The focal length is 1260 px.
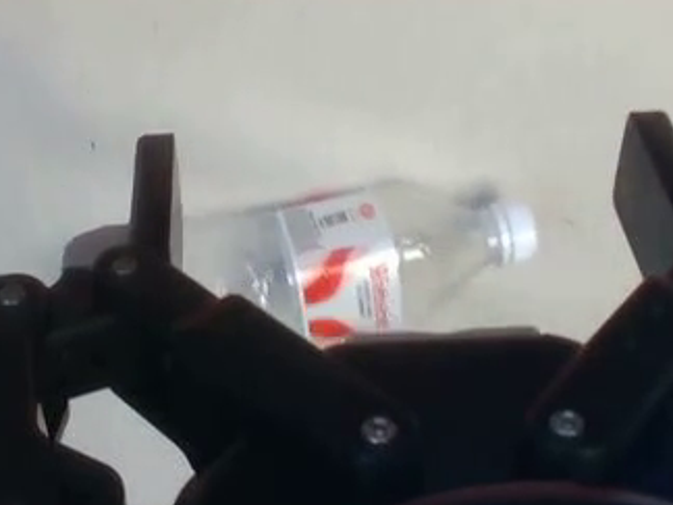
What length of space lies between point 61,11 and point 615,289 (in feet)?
1.15

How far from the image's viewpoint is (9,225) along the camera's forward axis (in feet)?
1.99

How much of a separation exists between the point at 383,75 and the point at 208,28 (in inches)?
3.44

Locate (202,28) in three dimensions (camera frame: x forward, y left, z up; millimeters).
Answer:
(558, 59, 98)

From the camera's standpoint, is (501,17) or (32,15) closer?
(32,15)

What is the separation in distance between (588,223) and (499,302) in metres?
0.07

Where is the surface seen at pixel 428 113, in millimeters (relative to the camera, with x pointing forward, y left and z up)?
(615, -44, 66)

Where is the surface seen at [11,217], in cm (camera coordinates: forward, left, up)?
(60.1, 15.7, 1.7)

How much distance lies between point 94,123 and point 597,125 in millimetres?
247

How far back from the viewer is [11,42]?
1.779 ft

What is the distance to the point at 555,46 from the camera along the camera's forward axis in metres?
0.60

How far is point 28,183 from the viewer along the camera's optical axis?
23.27 inches

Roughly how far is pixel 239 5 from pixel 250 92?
0.04m

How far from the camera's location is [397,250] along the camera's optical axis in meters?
0.59

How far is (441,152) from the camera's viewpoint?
631mm

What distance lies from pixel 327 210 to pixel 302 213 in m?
0.01

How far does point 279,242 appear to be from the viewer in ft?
1.96

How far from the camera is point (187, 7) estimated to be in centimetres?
55.0

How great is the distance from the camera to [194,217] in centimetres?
62.4
